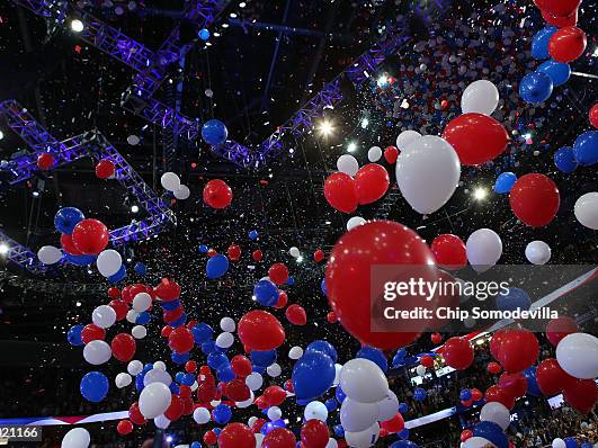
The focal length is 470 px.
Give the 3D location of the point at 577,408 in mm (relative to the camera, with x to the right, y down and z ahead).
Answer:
(1956, 1294, 3231)

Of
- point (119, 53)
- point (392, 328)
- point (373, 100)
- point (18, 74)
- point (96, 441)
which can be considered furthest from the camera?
point (96, 441)

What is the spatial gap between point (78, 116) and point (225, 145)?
191cm

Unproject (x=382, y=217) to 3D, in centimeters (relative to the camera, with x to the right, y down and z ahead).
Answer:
(139, -10, 773)

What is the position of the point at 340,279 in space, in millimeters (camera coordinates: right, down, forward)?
(182, 243, 2026)

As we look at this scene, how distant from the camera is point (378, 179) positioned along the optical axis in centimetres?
342

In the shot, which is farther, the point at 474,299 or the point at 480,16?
the point at 474,299

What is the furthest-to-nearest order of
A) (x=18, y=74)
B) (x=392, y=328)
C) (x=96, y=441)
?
(x=96, y=441), (x=18, y=74), (x=392, y=328)

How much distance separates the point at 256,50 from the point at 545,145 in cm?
405

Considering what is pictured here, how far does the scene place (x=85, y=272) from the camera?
8.13 m

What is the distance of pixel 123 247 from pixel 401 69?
4.96 meters

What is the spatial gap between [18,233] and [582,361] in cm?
783

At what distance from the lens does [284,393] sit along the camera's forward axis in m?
4.84

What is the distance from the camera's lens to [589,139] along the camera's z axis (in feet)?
10.0

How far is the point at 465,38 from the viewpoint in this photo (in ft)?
15.4

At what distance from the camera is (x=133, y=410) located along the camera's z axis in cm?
446

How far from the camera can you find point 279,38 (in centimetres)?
527

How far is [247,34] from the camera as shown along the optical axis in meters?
5.19

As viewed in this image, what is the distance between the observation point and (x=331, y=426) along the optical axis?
10729mm

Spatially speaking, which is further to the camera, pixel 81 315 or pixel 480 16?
pixel 81 315

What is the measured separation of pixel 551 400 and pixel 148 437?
8.76m

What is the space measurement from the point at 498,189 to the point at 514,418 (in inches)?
339

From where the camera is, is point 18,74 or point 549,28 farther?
point 18,74
